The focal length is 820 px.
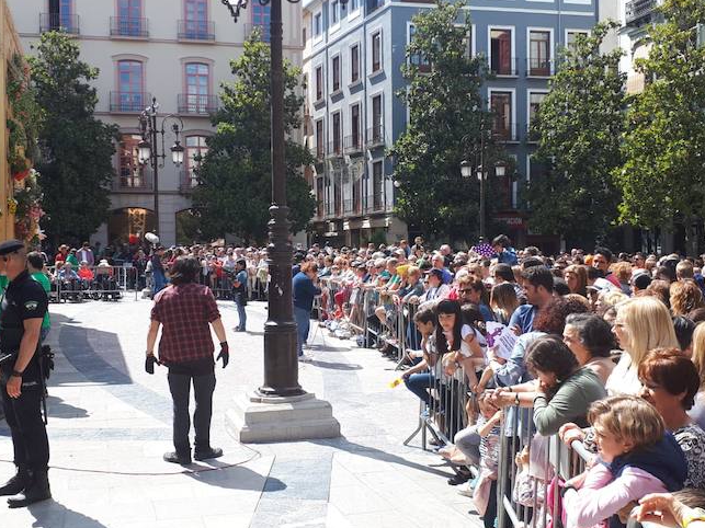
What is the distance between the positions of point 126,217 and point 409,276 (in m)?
32.5

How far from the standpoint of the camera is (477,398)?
20.7ft

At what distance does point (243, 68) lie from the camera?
37.0 meters

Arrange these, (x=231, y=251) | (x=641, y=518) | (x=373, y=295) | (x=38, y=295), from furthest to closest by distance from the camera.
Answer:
1. (x=231, y=251)
2. (x=373, y=295)
3. (x=38, y=295)
4. (x=641, y=518)

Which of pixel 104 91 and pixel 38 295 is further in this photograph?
pixel 104 91

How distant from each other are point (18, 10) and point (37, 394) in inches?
1571

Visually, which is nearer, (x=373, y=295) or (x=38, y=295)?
(x=38, y=295)

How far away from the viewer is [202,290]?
23.3 ft

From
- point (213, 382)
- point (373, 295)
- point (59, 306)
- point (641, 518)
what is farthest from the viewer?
point (59, 306)

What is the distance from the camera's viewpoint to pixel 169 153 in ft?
142

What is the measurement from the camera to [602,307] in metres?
7.59

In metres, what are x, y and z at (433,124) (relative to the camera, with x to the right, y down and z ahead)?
(3.49, -6.02, 35.60)

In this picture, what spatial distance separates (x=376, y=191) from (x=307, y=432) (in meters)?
34.9

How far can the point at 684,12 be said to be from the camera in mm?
26158

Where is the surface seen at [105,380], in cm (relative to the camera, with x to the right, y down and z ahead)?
(-344, 163, 1141)

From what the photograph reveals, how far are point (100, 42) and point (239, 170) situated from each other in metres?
11.6

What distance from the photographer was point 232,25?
44003 millimetres

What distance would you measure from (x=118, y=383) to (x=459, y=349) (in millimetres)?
5950

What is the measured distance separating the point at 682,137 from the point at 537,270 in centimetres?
2189

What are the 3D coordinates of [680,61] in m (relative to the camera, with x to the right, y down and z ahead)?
(10.30, -6.36, 26.08)

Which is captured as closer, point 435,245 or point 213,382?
point 213,382

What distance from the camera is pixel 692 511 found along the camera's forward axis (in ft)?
8.77

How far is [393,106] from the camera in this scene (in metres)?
41.1
